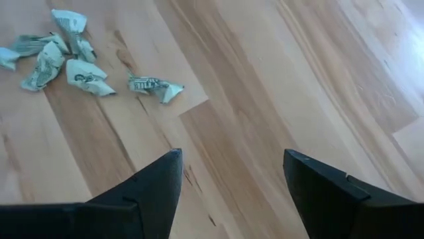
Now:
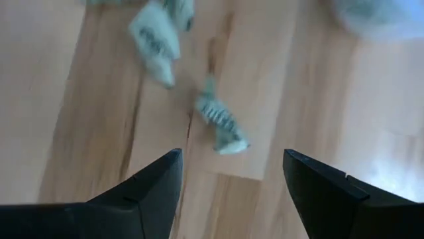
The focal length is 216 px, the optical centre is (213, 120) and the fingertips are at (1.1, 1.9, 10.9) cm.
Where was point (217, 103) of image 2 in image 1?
[141, 77]
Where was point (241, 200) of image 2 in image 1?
[205, 119]
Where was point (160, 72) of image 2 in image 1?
[101, 89]
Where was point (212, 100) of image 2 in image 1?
[136, 78]
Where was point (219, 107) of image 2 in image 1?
[144, 79]
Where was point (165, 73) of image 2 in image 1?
[105, 88]
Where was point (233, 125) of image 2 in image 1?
[159, 81]
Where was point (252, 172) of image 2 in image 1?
[198, 99]
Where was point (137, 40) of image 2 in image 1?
[76, 84]
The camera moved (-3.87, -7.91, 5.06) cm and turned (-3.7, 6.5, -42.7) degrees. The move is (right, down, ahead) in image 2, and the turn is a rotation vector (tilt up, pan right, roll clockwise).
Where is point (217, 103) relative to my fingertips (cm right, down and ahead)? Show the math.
Same point in image 1: (141, 77)
Lens distortion: small
Corrected for the turn = (141, 77) rotated by (3.7, -6.5, 42.7) degrees = (170, 13)
Parallax in y = 13 - 103 = -90 px
Pixels from centre = 13 - 120 = -107 px
Depth = (focal length * move down - pixels from centre * move ahead) / parallax = (216 * (-7.91) - (-107) * 5.06) / (-90) = (-1708.56 - (-541.42)) / (-90) = -1167.14 / (-90) = 13.0 cm
Right of the camera = (x - centre x) * depth / focal length = (217 - 213) * 13.0 / 216 = 0.2 cm
Down from the camera = (y - centre y) * depth / focal length = (103 - 120) * 13.0 / 216 = -1.0 cm
From the fingertips = (right, down, depth) - fingertips = (0.2, -1.0, 13.0) - (1.1, 1.9, 10.9) = (-0.9, -2.9, 2.1) cm
Between the fingers? no
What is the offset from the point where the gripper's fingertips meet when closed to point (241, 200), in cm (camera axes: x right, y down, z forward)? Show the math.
Same point in image 1: (205, 119)
Lens distortion: small
Corrected for the turn = (205, 119) rotated by (3.7, -6.5, 42.7) degrees = (190, 92)
Parallax in y = 92 - 200 = -108 px
Pixels from centre = 92 - 120 = -28 px
Depth = (focal length * move down - pixels from centre * move ahead) / parallax = (216 * (-7.91) - (-28) * 5.06) / (-108) = (-1708.56 - (-141.68)) / (-108) = -1566.88 / (-108) = 14.5 cm
Right of the camera = (x - centre x) * depth / focal length = (241 - 213) * 14.5 / 216 = 1.9 cm
Down from the camera = (y - centre y) * depth / focal length = (200 - 120) * 14.5 / 216 = 5.4 cm
From the fingertips = (right, down, depth) - fingertips = (1.9, 5.4, 14.5) - (1.1, 1.9, 10.9) = (0.8, 3.5, 3.6) cm
Between the fingers? no
